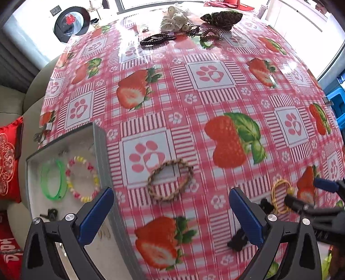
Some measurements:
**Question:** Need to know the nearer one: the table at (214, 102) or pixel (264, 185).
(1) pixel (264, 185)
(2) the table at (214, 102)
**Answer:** 1

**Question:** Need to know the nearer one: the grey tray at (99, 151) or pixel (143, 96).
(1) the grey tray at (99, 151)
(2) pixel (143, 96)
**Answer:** 1

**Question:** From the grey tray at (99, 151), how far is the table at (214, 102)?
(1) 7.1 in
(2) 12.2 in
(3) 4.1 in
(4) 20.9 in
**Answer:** 1

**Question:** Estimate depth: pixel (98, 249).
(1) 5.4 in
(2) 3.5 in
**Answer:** 1

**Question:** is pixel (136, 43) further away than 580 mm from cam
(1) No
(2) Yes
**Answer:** 1

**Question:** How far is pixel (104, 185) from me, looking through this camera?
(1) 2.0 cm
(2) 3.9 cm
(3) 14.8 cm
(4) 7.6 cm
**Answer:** 3

